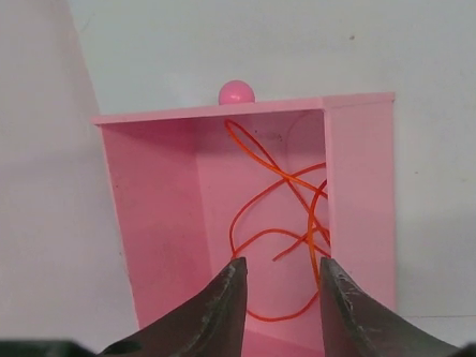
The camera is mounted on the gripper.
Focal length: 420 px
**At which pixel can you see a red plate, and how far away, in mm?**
I don't see a red plate.

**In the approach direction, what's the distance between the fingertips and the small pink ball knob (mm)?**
Moving straight along its axis, the tool tip reaches the level of the small pink ball knob after 103 millimeters.

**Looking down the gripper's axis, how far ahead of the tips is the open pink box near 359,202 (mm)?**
Counting only the direction the gripper points, the open pink box near 359,202 is ahead of the jaw tips by 41 millimeters.

